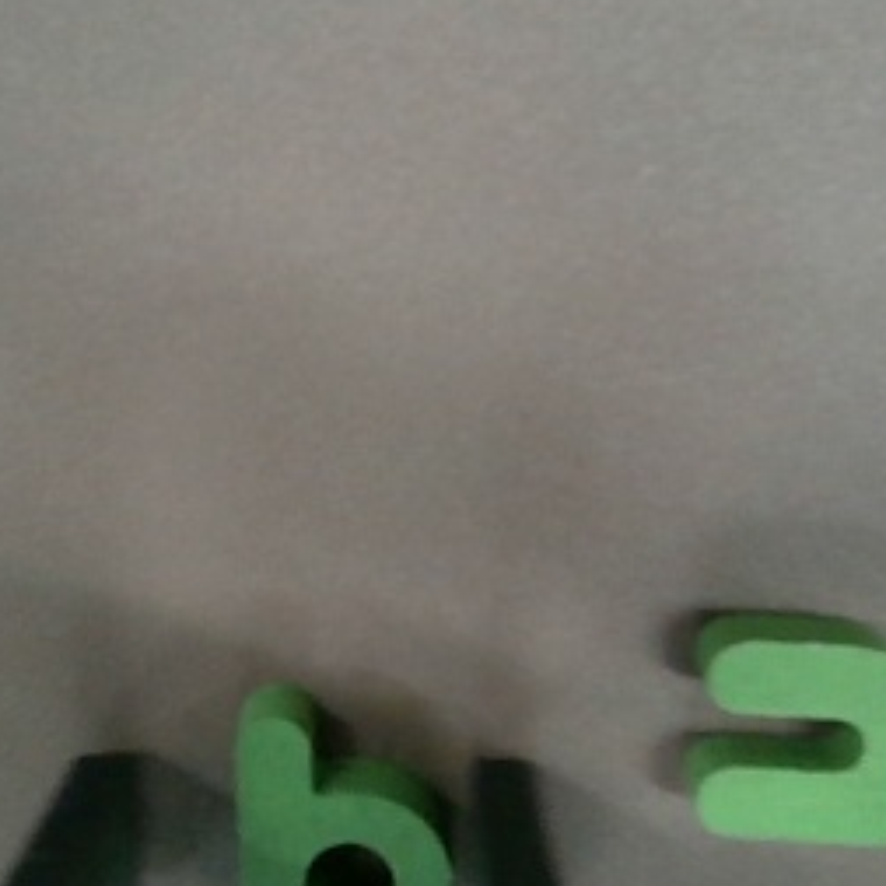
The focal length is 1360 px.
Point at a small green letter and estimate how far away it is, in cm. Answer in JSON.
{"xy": [348, 866], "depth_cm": 15.7}
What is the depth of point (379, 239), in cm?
14.2
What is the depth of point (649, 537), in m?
0.147
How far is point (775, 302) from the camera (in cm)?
14.1
